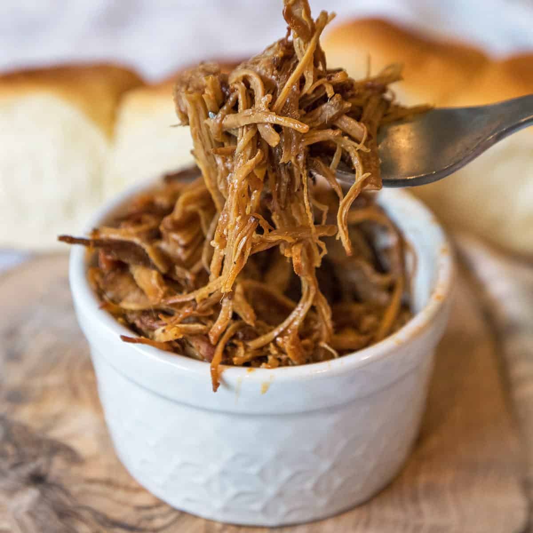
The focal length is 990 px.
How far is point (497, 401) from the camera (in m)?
0.291
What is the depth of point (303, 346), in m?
0.239
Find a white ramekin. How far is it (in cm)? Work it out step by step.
Position in the image: (272, 411)
Endpoints: (112, 437), (429, 371)
Span in pixels = √((429 - 112)² + (437 - 371)²) = 324 px
True span ≈ 8.0 cm
Depth = focal length × true span / span in pixels = 990 × 8.0 / 324 = 24.4 cm
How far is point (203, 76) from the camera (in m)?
0.228
